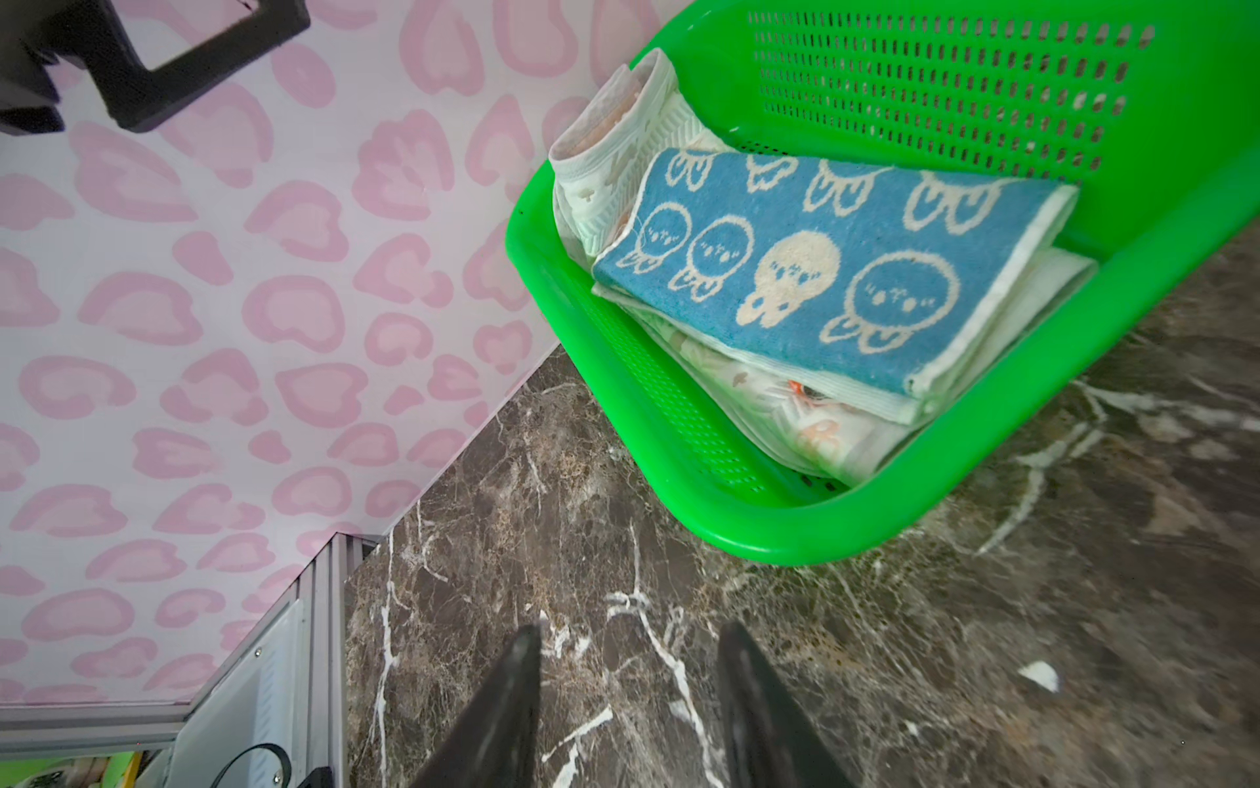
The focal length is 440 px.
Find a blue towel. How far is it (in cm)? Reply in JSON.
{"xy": [837, 269], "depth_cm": 24.7}
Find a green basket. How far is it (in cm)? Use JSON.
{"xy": [1109, 96], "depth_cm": 18.5}
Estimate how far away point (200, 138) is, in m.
0.300
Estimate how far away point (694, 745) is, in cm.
22.3
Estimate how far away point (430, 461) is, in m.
0.520
